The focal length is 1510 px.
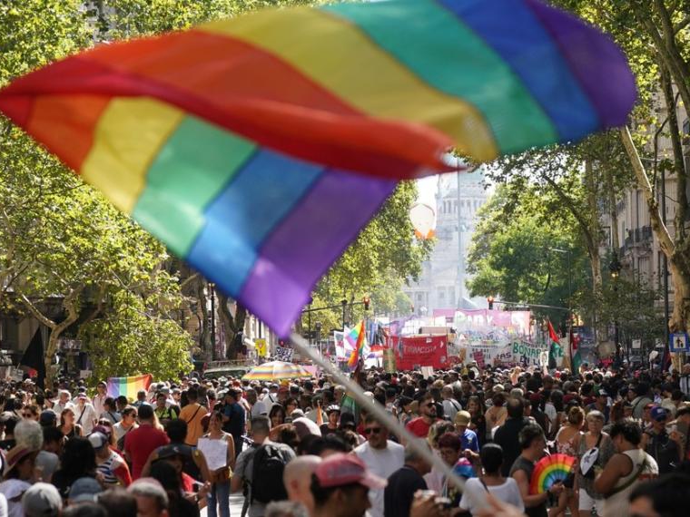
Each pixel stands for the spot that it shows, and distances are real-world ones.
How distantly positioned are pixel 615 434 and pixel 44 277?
26.9m

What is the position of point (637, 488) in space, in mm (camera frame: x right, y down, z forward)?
(1044, 821, 5396)

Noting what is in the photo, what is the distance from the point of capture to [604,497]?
456 inches

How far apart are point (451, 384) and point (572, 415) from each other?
29.5 ft

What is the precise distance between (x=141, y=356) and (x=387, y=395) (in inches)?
711

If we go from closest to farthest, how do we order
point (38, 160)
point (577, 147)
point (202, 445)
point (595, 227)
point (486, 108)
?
point (486, 108) < point (202, 445) < point (38, 160) < point (577, 147) < point (595, 227)

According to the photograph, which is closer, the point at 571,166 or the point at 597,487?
the point at 597,487

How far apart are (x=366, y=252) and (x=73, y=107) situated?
62.8 m

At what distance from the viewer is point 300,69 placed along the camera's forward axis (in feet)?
20.4

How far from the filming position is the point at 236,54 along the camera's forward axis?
6233 mm

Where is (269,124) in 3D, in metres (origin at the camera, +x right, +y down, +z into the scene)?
(-0.27, -0.47, 5.34)

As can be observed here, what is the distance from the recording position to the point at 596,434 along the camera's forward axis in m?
13.5

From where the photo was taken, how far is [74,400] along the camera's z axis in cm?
2270

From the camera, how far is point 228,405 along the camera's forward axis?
19.1 metres

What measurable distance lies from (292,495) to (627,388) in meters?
18.6

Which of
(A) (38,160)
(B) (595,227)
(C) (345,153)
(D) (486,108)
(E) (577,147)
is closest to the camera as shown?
(C) (345,153)

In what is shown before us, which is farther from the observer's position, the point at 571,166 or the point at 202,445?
the point at 571,166

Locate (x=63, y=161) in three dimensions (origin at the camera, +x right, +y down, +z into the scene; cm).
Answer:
(-123, -42, 661)

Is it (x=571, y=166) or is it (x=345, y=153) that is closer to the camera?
(x=345, y=153)

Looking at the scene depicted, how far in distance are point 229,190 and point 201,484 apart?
483 centimetres

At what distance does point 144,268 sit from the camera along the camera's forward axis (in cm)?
3800

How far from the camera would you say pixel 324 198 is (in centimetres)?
611

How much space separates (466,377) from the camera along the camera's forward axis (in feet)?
103
